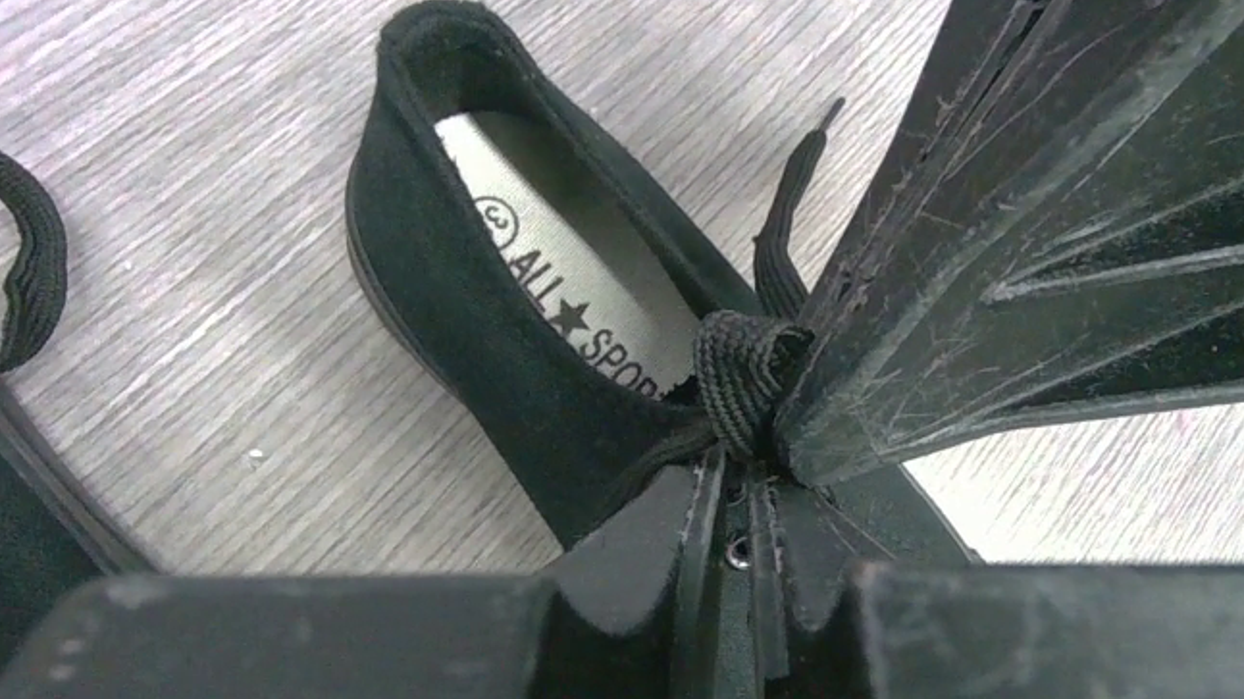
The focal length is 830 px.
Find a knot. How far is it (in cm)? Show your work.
Location: (750, 345)
Endpoints: (720, 442), (761, 316)
Size in pixels = sqrt((761 - 720)**2 + (442 - 316)**2) = 133 px
Real size ~ 1.8 cm
Distance = focal length * real size / size in pixels = 830 * 1.8 / 133 = 11.2 cm
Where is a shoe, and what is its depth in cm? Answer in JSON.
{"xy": [29, 542], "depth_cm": 14.2}
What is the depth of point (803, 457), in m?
0.108
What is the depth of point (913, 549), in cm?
20.0
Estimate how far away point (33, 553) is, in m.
0.142
